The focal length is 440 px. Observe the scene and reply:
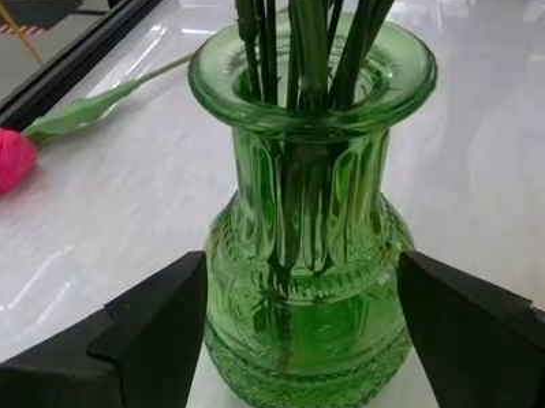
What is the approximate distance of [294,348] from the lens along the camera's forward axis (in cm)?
12.6

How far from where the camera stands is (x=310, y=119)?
3.36 inches

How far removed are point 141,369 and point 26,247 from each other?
0.683 feet

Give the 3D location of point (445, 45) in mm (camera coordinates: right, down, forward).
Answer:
(145, -132, 370)

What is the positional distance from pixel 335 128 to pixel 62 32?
9.077 ft

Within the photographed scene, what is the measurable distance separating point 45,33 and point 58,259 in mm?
2644

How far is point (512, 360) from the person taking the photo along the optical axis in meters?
0.07

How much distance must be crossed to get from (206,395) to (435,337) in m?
0.12

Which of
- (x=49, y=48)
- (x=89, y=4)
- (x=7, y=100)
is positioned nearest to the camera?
(x=7, y=100)

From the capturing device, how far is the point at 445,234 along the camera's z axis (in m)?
0.23

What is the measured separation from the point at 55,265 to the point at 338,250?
0.580 ft

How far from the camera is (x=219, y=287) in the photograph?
5.13 inches

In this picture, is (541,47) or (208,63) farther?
(541,47)

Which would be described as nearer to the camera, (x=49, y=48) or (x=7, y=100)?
(x=7, y=100)

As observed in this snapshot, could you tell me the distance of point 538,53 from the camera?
1.152 feet

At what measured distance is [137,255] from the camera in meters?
0.23

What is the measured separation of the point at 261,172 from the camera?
0.319 feet

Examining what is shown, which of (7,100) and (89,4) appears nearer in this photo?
(7,100)

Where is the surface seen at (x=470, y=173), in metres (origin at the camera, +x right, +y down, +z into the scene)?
(0.116, -0.018, 0.261)

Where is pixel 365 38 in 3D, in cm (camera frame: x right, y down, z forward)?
(1.7, -3.1, 8.3)

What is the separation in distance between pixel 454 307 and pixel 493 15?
1.341ft

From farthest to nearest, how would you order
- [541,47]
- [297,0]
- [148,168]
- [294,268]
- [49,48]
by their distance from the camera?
[49,48], [541,47], [148,168], [294,268], [297,0]

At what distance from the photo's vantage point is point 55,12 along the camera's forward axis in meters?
2.60
